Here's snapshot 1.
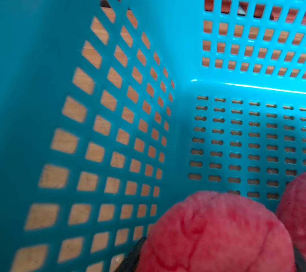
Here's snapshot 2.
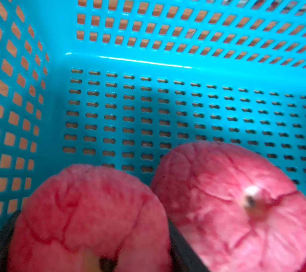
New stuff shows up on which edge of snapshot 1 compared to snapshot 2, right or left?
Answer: left
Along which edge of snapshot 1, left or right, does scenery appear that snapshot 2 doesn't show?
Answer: left
